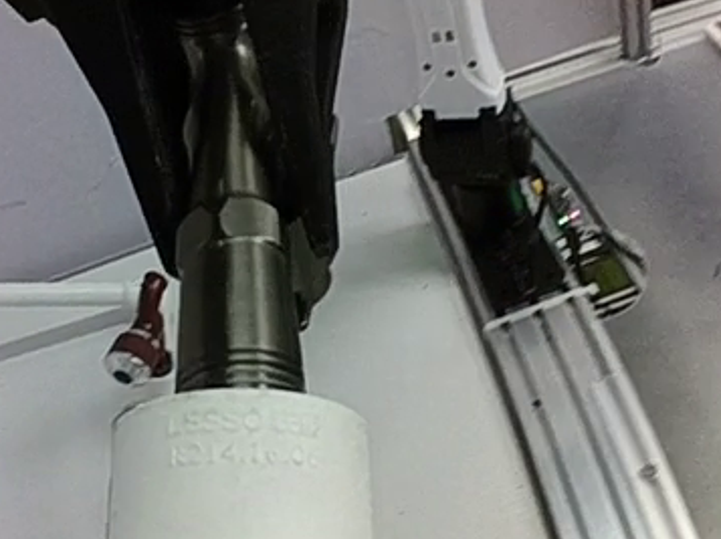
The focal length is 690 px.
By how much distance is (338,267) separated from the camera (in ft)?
2.21

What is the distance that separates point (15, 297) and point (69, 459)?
6.99 inches

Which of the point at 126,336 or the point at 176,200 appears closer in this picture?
the point at 176,200

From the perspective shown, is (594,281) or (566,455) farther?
(594,281)

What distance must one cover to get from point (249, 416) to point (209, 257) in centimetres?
3.4

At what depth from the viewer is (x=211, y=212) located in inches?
4.47

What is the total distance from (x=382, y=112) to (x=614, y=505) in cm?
48.3

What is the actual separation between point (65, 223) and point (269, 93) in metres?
0.72

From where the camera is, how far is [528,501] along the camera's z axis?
477 mm

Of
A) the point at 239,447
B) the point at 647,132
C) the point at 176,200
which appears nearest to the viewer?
the point at 239,447

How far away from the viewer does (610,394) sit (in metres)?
0.50

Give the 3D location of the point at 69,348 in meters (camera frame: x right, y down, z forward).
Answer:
(-0.316, 0.088, 0.701)

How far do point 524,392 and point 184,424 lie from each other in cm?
47.6

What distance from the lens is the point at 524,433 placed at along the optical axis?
506 mm

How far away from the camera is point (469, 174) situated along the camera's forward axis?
0.54 m

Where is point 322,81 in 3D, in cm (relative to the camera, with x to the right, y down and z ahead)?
(-0.7, -3.6, 12.9)

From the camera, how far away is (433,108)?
51.6 cm

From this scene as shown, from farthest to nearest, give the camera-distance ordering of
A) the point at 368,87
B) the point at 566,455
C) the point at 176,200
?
the point at 368,87 > the point at 566,455 > the point at 176,200

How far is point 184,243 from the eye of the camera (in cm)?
11.5

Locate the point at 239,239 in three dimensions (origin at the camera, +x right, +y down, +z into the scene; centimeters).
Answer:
(-1.9, -0.5, 10.8)

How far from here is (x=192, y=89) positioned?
13.0 cm
